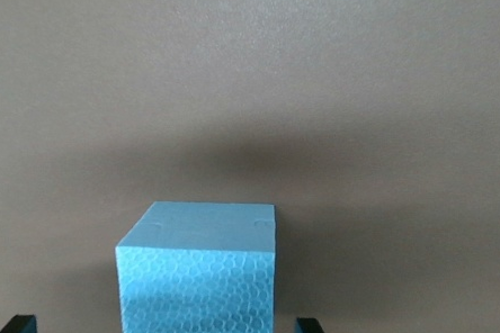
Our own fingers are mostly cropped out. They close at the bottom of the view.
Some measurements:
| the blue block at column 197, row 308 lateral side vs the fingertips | Right. |
